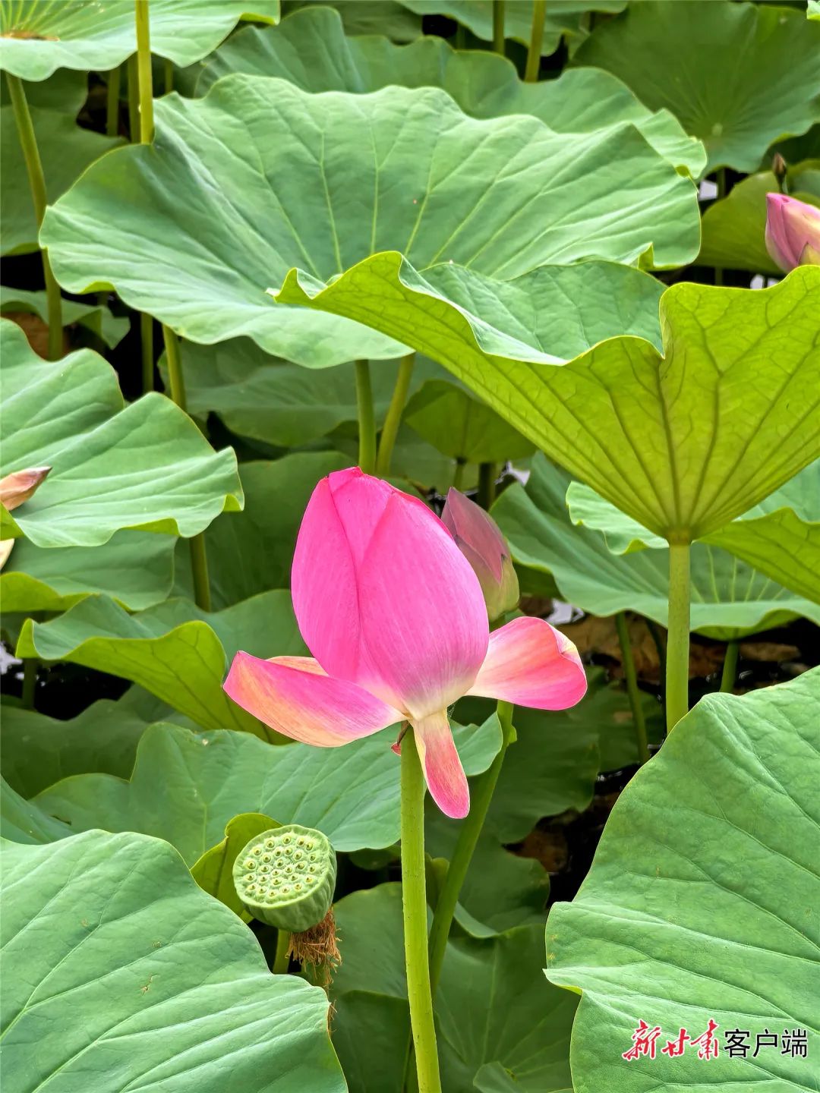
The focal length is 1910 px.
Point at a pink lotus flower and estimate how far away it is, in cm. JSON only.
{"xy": [395, 635], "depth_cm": 109.9}
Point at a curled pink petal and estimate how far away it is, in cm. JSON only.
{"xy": [419, 611], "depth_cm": 109.9}
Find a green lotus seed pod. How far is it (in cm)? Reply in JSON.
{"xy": [287, 878], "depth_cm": 129.3}
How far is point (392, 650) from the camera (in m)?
1.10
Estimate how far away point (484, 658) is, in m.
1.14
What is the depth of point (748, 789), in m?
1.28
